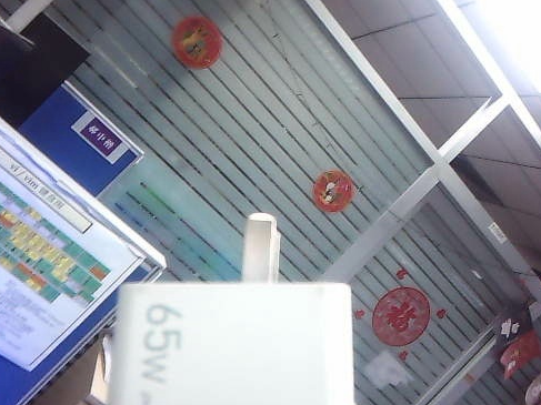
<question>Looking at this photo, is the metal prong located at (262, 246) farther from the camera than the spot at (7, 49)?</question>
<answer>No.</answer>
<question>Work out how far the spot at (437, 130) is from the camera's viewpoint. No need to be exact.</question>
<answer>Roughly 11ft.</answer>
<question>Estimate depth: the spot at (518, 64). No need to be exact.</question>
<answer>Roughly 8ft.</answer>
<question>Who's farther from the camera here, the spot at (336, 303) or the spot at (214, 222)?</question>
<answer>The spot at (214, 222).</answer>
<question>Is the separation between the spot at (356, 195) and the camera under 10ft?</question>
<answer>Yes.</answer>
